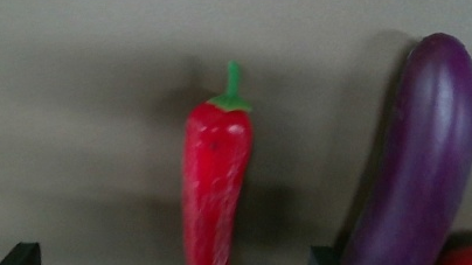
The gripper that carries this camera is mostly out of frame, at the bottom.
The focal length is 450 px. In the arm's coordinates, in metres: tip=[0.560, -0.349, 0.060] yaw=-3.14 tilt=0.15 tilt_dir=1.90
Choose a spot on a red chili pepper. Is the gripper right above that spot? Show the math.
Red chili pepper: pixel (217, 130)
Where the gripper would land: (177, 175)
Error right in the picture ~ 0.019 m
Error up in the picture ~ 0.031 m
Picture right, in the arm's axes = (cos(yaw), sin(yaw)) = (cos(-3.14), sin(-3.14)) = (-1.000, -0.002)
Picture up, in the arm's axes = (-sin(yaw), cos(yaw)) = (0.002, -1.000)
Move = error right * picture right + error up * picture up = 0.019 * (-1.000, -0.002) + 0.031 * (0.002, -1.000) = (-0.019, -0.031) m
New position = tip + move = (0.560, -0.349) + (-0.019, -0.031) = (0.541, -0.380) m
Length of the move = sqrt((-0.019)**2 + (-0.031)**2) = 0.036 m
Lined up (within 0.02 m)? 0.036 >= 0.02, so no
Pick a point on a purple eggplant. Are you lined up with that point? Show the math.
Purple eggplant: pixel (402, 229)
Where the gripper would land: (177, 175)
Error right in the picture ~ 0.102 m
Error up in the picture ~ -0.015 m
Picture right, in the arm's axes = (cos(yaw), sin(yaw)) = (cos(-3.14), sin(-3.14)) = (-1.000, -0.002)
Picture up, in the arm's axes = (-sin(yaw), cos(yaw)) = (0.002, -1.000)
Move = error right * picture right + error up * picture up = 0.102 * (-1.000, -0.002) + (-0.015) * (0.002, -1.000) = (-0.102, 0.015) m
New position = tip + move = (0.560, -0.349) + (-0.102, 0.015) = (0.458, -0.334) m
Length of the move = sqrt((-0.102)**2 + 0.015**2) = 0.103 m
Lined up (within 0.02 m)? 0.103 >= 0.02, so no
